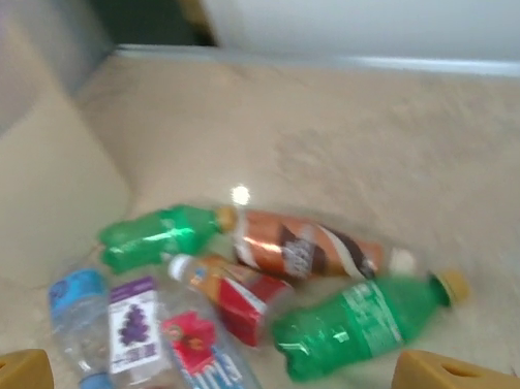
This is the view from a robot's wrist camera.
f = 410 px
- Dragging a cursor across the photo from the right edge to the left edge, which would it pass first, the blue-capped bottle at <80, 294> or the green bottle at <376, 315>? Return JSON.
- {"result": "the green bottle"}
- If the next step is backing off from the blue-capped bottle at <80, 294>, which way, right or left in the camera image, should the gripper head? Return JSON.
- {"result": "right"}
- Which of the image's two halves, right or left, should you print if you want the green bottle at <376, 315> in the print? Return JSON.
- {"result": "right"}
